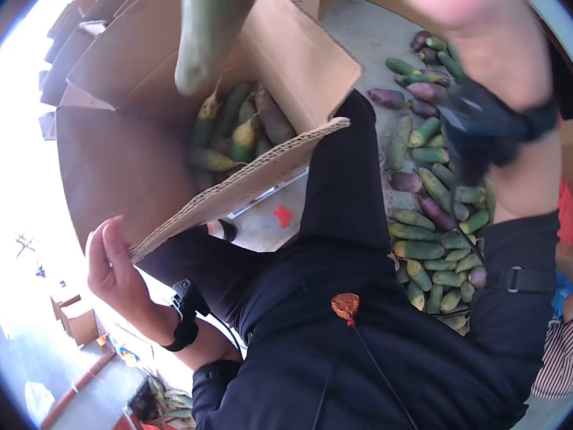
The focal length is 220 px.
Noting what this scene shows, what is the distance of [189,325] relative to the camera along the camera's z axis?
0.837 feet

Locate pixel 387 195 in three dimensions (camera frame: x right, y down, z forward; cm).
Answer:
(35.9, -6.9, 72.8)

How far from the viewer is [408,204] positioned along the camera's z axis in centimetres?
71.6

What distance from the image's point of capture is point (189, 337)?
0.247 metres

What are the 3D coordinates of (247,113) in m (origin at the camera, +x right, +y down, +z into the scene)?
(-0.109, -0.278, 0.557)

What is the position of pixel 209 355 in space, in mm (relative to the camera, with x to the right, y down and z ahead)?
(-119, 212, 270)

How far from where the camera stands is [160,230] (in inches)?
6.71

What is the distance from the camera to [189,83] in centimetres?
17.7

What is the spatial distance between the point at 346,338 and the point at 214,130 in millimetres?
570

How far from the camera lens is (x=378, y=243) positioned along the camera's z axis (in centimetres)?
42.1

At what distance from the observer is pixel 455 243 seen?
595 mm

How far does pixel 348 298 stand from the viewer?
254mm

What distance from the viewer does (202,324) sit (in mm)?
287

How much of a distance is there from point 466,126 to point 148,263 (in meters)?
0.465
